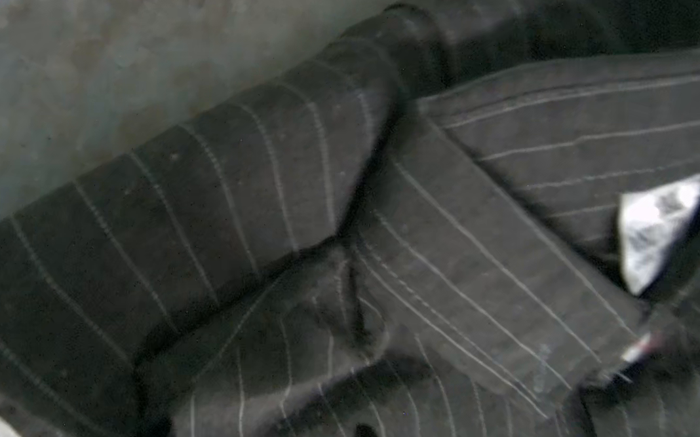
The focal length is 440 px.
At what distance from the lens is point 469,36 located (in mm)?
122

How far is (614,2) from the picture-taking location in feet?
0.496

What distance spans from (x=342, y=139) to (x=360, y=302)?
0.045m

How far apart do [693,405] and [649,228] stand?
71mm

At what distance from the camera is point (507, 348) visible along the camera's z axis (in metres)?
0.142

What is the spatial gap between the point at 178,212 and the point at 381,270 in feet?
0.181

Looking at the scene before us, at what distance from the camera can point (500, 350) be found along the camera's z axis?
141 mm

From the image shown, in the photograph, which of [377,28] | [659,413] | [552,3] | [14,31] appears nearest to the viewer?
[14,31]

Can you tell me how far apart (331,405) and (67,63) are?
10.6 centimetres

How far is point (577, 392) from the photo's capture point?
171mm

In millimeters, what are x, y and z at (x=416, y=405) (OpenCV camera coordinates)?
(17, 50, 137)

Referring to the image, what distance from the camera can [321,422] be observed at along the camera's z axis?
0.393 feet

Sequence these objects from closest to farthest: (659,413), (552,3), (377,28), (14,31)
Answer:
1. (14,31)
2. (377,28)
3. (552,3)
4. (659,413)

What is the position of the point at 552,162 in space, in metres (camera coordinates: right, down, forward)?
(0.052, -0.015, 0.130)

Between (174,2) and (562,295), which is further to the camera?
(562,295)

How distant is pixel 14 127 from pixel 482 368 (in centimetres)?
14.2

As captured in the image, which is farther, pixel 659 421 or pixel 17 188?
pixel 659 421

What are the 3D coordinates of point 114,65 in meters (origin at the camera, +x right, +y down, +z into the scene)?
(-0.057, -0.035, 0.096)

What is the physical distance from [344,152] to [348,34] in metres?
0.032

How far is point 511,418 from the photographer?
0.517 feet

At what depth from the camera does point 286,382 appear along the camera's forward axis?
0.364ft

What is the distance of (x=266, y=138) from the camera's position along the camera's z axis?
9.7 centimetres

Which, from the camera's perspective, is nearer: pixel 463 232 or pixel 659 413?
pixel 463 232
